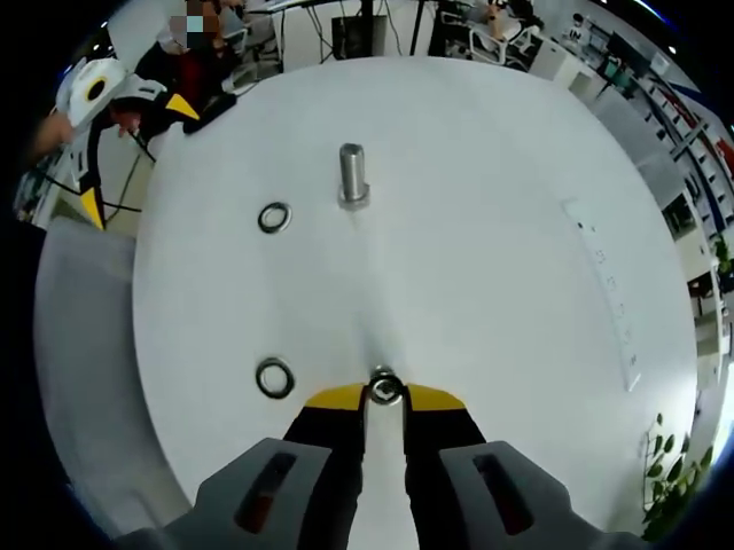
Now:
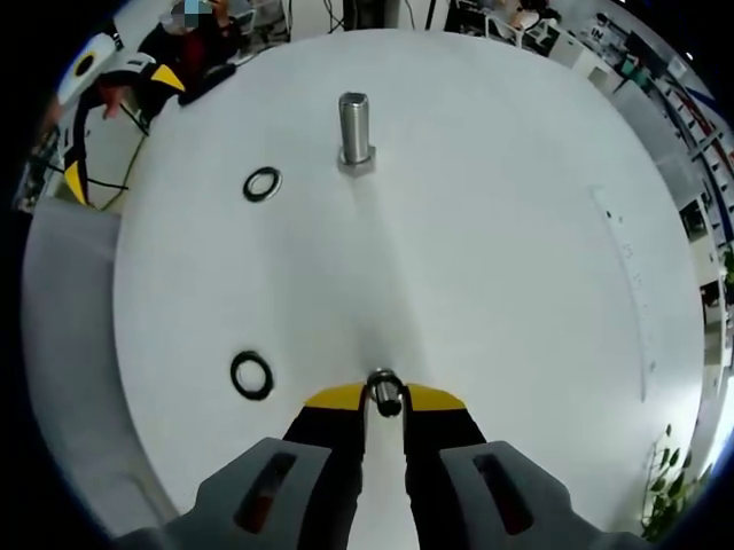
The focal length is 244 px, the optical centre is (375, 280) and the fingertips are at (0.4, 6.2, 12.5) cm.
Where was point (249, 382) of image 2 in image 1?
[273, 384]
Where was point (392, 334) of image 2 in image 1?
[389, 340]
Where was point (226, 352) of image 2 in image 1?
[251, 360]
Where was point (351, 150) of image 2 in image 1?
[350, 190]
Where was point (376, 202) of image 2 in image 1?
[371, 230]
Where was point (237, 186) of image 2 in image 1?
[252, 218]
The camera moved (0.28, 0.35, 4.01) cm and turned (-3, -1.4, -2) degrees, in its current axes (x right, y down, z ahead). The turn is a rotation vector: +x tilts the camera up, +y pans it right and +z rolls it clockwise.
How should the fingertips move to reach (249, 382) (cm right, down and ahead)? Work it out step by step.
Same point in image 1: (273, 384)
Lens distortion: too large to triangulate
Estimated depth ≈ 14.0 cm
Right of the camera ≈ -8.6 cm
Down from the camera ≈ 6.9 cm
Offset = (right, down, depth) - fingertips = (-8.6, 6.9, 14.0) - (0.4, 6.2, 12.5) = (-9.0, 0.7, 1.5) cm
Between the fingers? no
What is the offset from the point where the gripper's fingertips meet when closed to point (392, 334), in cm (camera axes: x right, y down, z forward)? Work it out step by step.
Same point in image 1: (389, 340)
Lens distortion: small
Without the rotation = (389, 340) rotated by (3, 1.4, 2) degrees = (393, 327)
Parallax in y = 327 - 334 = -7 px, too small to triangulate
Estimated depth ≈ 15.2 cm
Right of the camera = (x - centre x) * depth / focal length = (392 - 375) * 15.2 / 244 = 1.1 cm
Down from the camera = (y - centre y) * depth / focal length = (334 - 280) * 15.2 / 244 = 3.4 cm
Offset = (right, down, depth) - fingertips = (1.1, 3.4, 15.2) - (0.4, 6.2, 12.5) = (0.7, -2.8, 2.7) cm
Between the fingers? no
